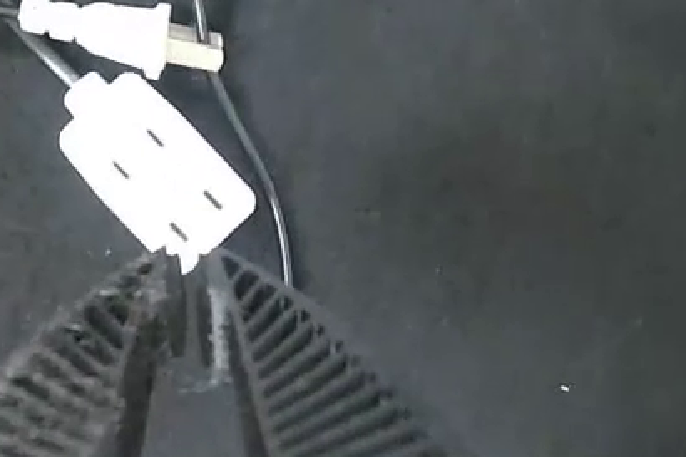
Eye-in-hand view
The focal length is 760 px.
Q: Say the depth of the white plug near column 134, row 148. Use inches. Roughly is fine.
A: 8 inches.
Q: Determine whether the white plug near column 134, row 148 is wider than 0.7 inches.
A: Yes.
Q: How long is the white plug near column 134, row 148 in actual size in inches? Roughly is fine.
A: 2 inches.
